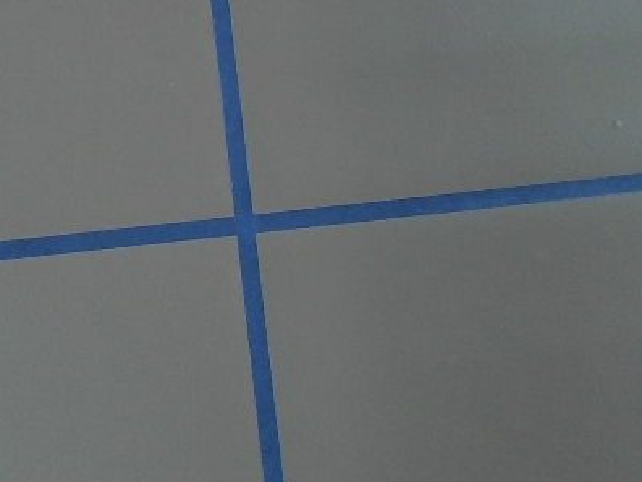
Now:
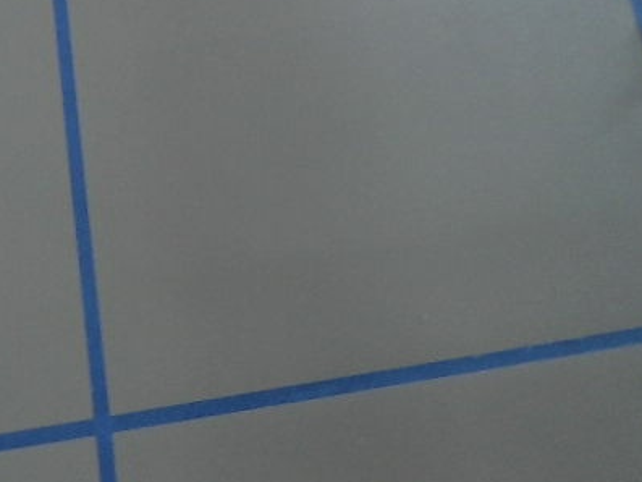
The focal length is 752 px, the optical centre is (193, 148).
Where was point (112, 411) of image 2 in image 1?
[255, 210]
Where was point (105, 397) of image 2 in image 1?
[248, 194]
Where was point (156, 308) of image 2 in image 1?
[309, 97]
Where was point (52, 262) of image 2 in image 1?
[188, 40]
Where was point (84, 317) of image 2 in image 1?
[225, 104]
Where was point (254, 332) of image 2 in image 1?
[423, 130]
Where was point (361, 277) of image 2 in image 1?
[550, 74]
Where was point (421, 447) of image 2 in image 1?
[606, 266]
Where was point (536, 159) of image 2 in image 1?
out of view
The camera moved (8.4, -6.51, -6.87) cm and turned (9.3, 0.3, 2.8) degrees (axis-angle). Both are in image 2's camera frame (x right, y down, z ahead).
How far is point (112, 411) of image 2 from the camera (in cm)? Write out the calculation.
Same point in image 1: (255, 210)
Lens distortion: small
With the camera's turn undone = (255, 210) rotated by (-9.3, -0.3, -2.8) degrees = (259, 332)
Disparity in x = 259 - 112 = 147 px
Pixels from centre = 259 - 193 = 66 px
Depth = (focal length × move right - pixels from centre × move ahead) / disparity = (752 × 8.4 - 66 × (-6.87)) / 147 = (6316.8 - (-453.42)) / 147 = 6770.22 / 147 = 46.1 cm
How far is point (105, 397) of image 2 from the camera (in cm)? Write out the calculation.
Same point in image 1: (248, 194)
Lens distortion: small
With the camera's turn undone = (248, 194) rotated by (-9.3, -0.3, -2.8) degrees = (251, 316)
Disparity in x = 251 - 105 = 146 px
Pixels from centre = 251 - 193 = 58 px
Depth = (focal length × move right - pixels from centre × move ahead) / disparity = (752 × 8.4 - 58 × (-6.87)) / 146 = (6316.8 - (-398.46)) / 146 = 6715.26 / 146 = 46.0 cm
